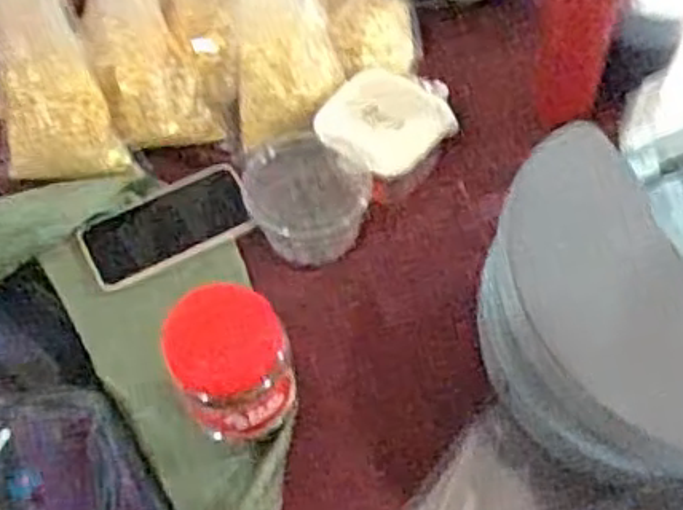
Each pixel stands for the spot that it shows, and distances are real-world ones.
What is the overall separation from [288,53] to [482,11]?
0.24 meters

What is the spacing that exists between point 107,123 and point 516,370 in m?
0.44

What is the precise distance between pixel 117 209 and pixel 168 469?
0.849 feet

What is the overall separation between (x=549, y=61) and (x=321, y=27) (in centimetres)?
23.0

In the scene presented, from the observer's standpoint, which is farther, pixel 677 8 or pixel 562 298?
pixel 677 8

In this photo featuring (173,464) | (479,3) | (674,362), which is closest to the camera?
(674,362)

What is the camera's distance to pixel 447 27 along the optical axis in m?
0.98

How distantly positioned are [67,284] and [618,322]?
487 mm

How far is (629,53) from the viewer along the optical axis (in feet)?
2.92

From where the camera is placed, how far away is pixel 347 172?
0.85 metres

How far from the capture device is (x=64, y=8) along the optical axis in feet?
2.84

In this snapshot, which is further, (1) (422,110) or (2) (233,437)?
(1) (422,110)

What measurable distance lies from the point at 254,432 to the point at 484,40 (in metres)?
0.47

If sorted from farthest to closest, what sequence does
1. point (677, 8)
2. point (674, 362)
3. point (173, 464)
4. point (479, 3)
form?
point (479, 3), point (677, 8), point (173, 464), point (674, 362)

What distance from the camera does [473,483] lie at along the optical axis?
0.75 meters

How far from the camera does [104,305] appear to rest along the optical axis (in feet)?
2.79

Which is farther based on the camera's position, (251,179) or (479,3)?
(479,3)

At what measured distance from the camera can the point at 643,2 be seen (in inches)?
33.56

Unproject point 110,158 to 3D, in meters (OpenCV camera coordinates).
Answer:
(-0.214, -0.090, 0.885)

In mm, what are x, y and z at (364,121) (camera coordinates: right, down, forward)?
(22, -124, 878)

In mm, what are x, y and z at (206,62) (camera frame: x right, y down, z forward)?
(-128, -183, 902)

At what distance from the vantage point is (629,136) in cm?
89.7

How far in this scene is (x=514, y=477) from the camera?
0.74 m
